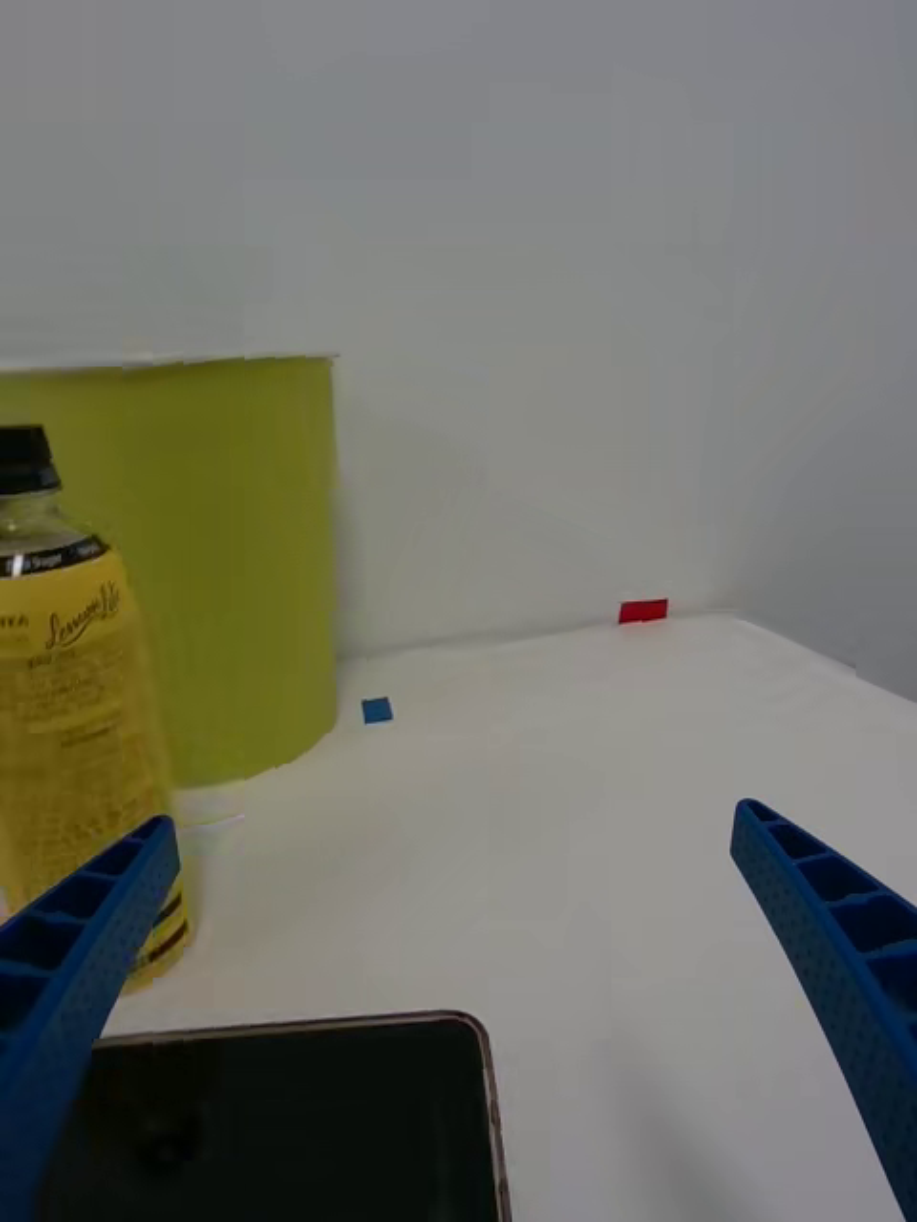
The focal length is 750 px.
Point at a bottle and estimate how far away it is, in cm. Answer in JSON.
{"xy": [73, 736], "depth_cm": 24.3}
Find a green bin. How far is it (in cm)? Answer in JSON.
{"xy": [211, 554], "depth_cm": 38.5}
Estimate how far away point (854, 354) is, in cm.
60.7
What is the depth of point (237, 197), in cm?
49.7
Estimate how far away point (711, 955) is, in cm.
28.4
